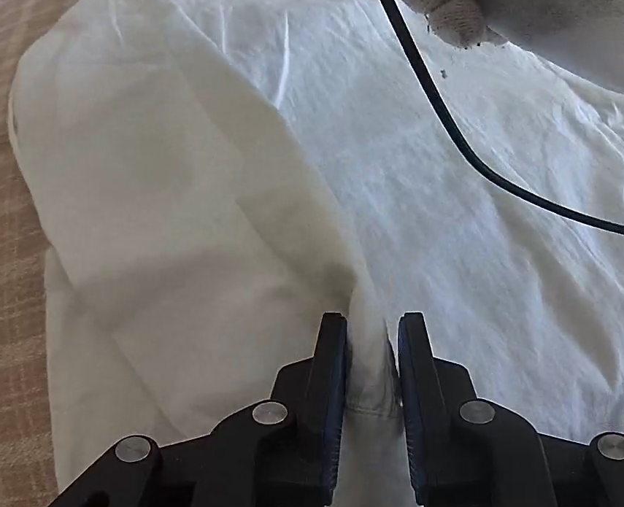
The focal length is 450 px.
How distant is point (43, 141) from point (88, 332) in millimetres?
111

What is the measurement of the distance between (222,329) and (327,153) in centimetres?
10.2

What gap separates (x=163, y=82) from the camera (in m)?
0.209

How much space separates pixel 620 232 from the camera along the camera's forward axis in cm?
19.2

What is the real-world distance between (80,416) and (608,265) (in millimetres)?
235

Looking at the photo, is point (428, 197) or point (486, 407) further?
point (428, 197)

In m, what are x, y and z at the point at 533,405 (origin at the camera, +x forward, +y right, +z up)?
(0.150, 0.083, -0.061)

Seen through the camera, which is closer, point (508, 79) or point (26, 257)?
point (26, 257)

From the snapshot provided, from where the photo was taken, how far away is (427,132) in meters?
0.218

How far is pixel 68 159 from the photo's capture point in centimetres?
19.2

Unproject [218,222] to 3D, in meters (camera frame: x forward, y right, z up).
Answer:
(0.167, -0.035, 0.011)

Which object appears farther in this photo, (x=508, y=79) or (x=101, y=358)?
(x=508, y=79)

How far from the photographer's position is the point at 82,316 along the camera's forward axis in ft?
0.526

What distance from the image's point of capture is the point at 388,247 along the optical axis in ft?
0.603

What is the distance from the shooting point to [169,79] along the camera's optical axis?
0.687 ft

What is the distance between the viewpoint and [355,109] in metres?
0.226

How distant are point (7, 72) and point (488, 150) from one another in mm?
332

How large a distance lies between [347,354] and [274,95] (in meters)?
0.163

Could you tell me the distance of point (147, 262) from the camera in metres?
0.160

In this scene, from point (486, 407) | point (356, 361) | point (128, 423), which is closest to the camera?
point (486, 407)

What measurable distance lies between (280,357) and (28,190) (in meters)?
0.162

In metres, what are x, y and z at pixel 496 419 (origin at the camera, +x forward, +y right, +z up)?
(0.073, 0.032, -0.031)

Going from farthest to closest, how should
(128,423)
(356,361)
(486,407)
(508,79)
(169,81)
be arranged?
(508,79) → (169,81) → (128,423) → (356,361) → (486,407)
